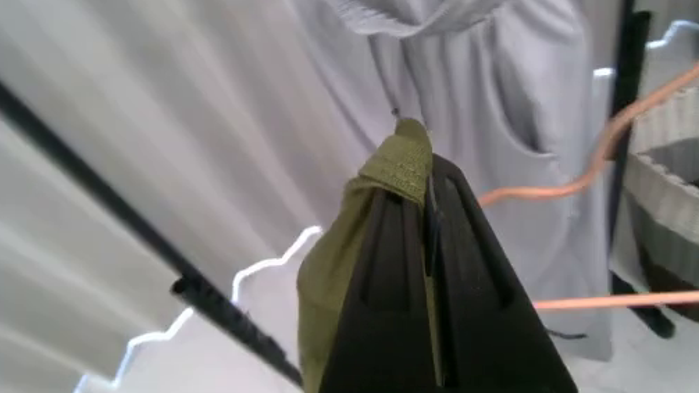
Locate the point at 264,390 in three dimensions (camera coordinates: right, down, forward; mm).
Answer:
(-231, 538, 1281)

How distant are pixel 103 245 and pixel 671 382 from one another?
4.602 ft

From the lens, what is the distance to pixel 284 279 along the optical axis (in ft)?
4.89

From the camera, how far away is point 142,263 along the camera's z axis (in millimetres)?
1306

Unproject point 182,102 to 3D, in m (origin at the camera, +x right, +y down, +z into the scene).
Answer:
(-0.388, -0.222, 1.077)

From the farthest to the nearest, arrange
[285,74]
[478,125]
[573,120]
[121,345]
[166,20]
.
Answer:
[121,345] > [285,74] > [166,20] > [478,125] > [573,120]

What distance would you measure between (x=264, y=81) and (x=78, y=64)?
389 millimetres

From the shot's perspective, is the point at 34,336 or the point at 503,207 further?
the point at 34,336

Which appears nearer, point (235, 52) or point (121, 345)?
point (235, 52)

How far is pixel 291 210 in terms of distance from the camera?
56.09 inches

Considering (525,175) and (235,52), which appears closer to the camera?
(525,175)

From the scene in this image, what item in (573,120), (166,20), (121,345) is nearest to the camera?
(573,120)

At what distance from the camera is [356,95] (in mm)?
585

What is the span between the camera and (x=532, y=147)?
1.634 feet

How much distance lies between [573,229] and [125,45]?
0.92 m

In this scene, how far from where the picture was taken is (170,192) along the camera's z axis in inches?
48.07

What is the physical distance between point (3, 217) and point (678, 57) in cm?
209.7

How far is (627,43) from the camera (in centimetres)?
65.3

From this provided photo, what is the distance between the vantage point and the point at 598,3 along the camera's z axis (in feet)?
4.35

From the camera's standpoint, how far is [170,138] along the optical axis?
44.15 inches

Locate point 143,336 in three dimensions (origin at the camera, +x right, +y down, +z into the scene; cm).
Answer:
(-65.4, 44.9, 150.0)

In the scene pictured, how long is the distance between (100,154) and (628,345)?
1.31 m

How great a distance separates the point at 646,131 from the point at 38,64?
1.27 m
